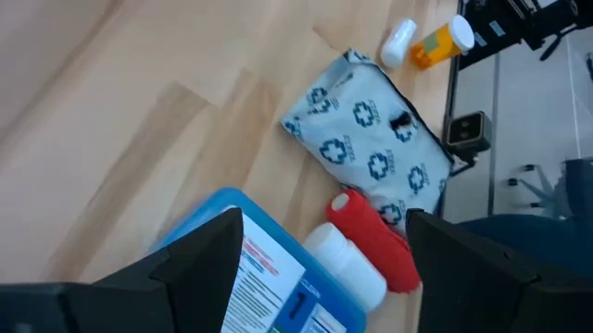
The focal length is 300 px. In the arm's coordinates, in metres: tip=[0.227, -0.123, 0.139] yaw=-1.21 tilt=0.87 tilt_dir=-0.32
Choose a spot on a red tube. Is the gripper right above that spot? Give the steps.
Red tube: at (376, 245)
Spot straight below the gripper: (195, 241)
Error right in the picture ~ 0.148 m
Error up in the picture ~ -0.002 m
Picture right, in the arm's axes = (cos(yaw), sin(yaw)) = (cos(-1.21), sin(-1.21)) = (0.353, -0.936)
Picture up, in the arm's axes = (-sin(yaw), cos(yaw)) = (0.936, 0.353)
Move = error right * picture right + error up * picture up = 0.148 * (0.353, -0.936) + (-0.002) * (0.936, 0.353) = (0.050, -0.139) m
Goal = tip + move = (0.227, -0.123) + (0.050, -0.139) = (0.277, -0.262) m
Length of the move = sqrt(0.050**2 + (-0.139)**2) = 0.148 m
Lined up (within 0.02 m)? 0.148 >= 0.02, so no
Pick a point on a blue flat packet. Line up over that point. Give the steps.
Blue flat packet: at (250, 277)
Spot straight below the gripper: (195, 241)
Error right in the picture ~ 0.024 m
Error up in the picture ~ -0.024 m
Picture right, in the arm's axes = (cos(yaw), sin(yaw)) = (cos(-1.21), sin(-1.21)) = (0.353, -0.936)
Picture up, in the arm's axes = (-sin(yaw), cos(yaw)) = (0.936, 0.353)
Move = error right * picture right + error up * picture up = 0.024 * (0.353, -0.936) + (-0.024) * (0.936, 0.353) = (-0.014, -0.031) m
Goal = tip + move = (0.227, -0.123) + (-0.014, -0.031) = (0.213, -0.154) m
Length of the move = sqrt((-0.014)**2 + (-0.031)**2) = 0.034 m
Lined up already (within 0.02 m)? 0.034 >= 0.02, so no
